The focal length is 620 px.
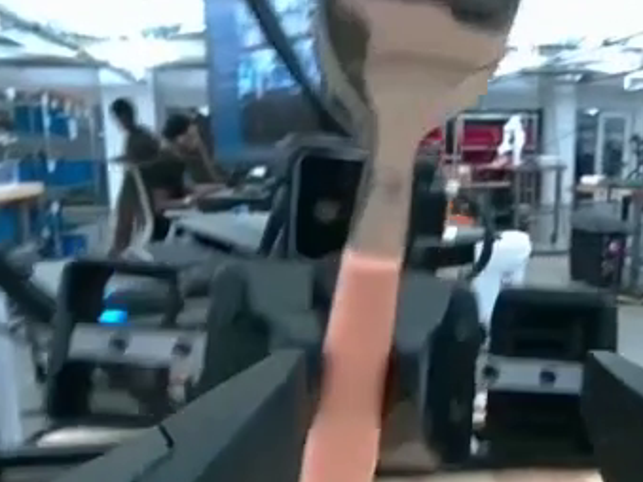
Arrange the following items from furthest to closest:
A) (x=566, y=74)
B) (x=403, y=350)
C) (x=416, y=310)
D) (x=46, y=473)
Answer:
(x=566, y=74)
(x=46, y=473)
(x=416, y=310)
(x=403, y=350)

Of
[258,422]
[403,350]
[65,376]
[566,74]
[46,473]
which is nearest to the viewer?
[258,422]

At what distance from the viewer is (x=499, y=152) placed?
5.17 metres

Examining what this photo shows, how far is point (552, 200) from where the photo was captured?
5.18 metres

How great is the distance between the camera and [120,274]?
0.23 meters

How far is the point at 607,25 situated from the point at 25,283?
546.6 centimetres

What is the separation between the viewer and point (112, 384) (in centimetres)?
20.6

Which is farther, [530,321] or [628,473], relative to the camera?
[530,321]

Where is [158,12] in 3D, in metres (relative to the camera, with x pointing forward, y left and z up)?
(5.149, 1.278, 1.814)

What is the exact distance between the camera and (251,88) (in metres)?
1.35

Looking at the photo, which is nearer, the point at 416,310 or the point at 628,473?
the point at 628,473

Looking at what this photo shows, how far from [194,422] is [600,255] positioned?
502.4cm

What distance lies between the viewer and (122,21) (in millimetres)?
5177

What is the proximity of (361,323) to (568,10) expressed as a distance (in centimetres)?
562.7

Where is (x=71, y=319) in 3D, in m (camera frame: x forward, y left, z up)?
(0.215, 0.083, -0.027)

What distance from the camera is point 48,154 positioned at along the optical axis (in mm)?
5267

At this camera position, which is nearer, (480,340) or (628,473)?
(628,473)

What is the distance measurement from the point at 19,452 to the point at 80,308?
45.0 centimetres

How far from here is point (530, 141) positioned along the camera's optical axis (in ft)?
16.89

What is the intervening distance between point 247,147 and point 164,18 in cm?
420.5

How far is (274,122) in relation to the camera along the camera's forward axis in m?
1.28

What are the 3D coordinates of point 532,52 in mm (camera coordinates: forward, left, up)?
(5096, -1779, 1591)

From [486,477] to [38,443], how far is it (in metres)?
0.43
